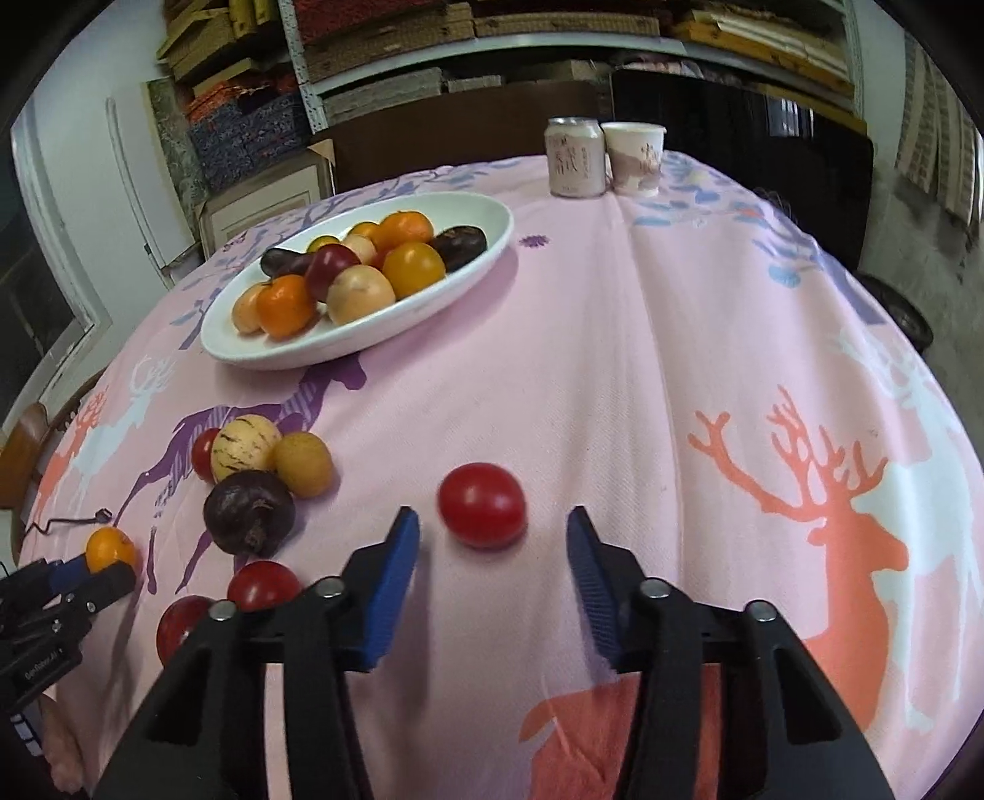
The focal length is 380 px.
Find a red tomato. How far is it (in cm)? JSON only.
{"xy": [481, 505], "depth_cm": 11.6}
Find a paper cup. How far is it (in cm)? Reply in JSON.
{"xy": [635, 157], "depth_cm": 31.1}
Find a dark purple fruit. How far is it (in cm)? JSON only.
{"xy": [249, 512], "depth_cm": 12.0}
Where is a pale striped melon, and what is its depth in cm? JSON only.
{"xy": [246, 448], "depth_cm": 13.9}
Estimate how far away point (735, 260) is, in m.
0.217
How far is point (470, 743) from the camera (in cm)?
8.2
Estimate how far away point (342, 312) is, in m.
0.187
